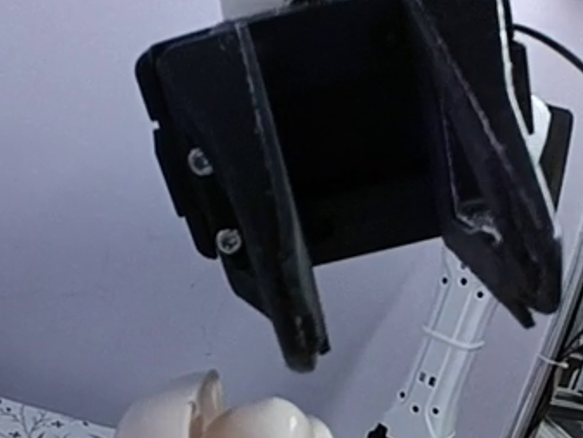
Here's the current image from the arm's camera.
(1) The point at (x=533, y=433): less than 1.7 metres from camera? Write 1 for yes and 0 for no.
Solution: 1
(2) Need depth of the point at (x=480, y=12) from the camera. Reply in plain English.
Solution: The depth of the point at (x=480, y=12) is 0.115 metres.
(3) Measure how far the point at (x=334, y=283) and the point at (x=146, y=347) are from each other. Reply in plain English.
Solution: Measured in 3D, the distance from the point at (x=334, y=283) to the point at (x=146, y=347) is 0.250 metres.
